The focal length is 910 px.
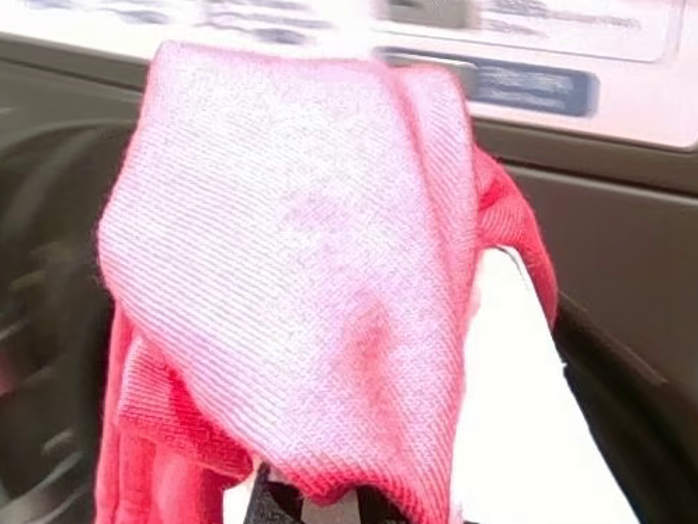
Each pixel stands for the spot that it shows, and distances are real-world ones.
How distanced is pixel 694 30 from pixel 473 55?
59 millimetres

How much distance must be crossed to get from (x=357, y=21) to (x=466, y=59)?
0.04m

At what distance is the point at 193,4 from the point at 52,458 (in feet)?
1.41

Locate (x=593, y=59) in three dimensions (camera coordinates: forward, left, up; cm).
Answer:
(24.2, -6.4, 5.3)

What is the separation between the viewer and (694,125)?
0.24 metres

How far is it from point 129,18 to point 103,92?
3.7 cm

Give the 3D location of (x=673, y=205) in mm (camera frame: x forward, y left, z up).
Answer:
(255, -90, 16)

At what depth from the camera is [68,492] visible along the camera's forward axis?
0.63 meters

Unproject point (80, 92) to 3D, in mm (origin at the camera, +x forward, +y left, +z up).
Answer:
(348, 103, 65)

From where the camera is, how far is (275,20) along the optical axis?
28.4 centimetres

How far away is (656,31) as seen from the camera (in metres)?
0.23

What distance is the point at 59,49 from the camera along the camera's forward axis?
1.125 ft

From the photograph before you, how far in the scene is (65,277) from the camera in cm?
53.2

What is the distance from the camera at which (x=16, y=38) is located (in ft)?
1.16

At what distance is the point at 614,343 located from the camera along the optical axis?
293mm

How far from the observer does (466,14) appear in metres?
0.25
